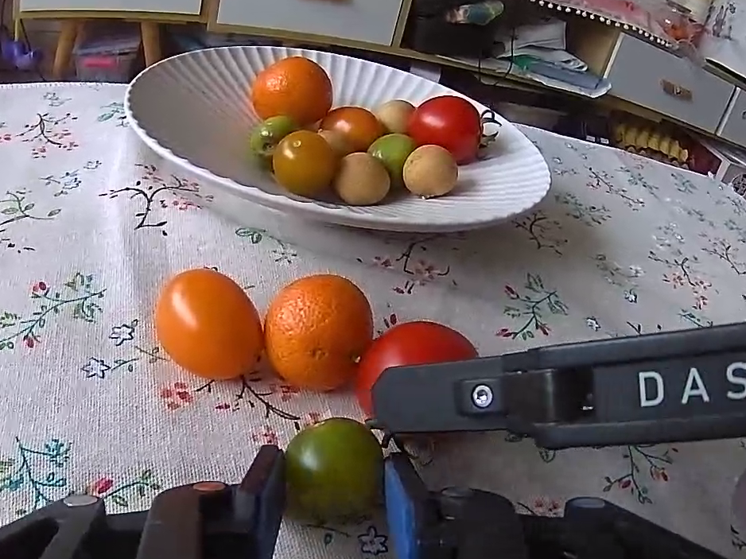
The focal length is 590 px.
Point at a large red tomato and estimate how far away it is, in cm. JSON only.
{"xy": [413, 340], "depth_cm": 17.4}
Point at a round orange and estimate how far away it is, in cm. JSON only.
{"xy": [320, 316], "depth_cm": 17.6}
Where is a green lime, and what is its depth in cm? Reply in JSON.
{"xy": [334, 466], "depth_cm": 14.1}
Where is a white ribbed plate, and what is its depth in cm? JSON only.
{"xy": [188, 103], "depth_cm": 27.9}
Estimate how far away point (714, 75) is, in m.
1.242
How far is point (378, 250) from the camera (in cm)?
26.0
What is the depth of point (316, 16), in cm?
103.8
